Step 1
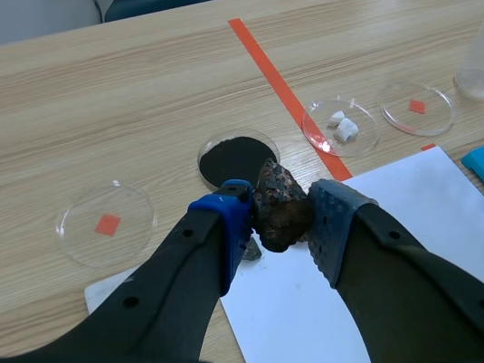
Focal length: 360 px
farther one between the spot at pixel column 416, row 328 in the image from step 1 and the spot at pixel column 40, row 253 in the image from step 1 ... spot at pixel column 40, row 253 in the image from step 1
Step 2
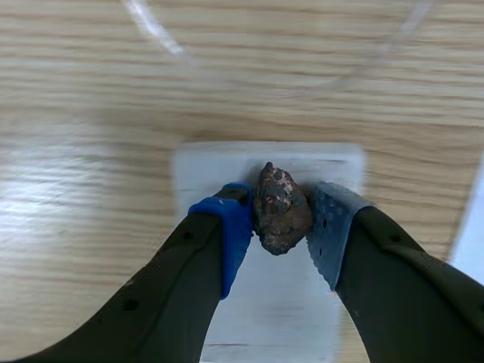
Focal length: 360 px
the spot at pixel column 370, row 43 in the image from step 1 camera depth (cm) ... 52
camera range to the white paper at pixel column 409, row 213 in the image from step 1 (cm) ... 35
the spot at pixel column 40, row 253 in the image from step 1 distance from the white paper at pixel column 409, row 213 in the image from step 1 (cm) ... 36
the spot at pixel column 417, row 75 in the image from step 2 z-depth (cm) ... 11
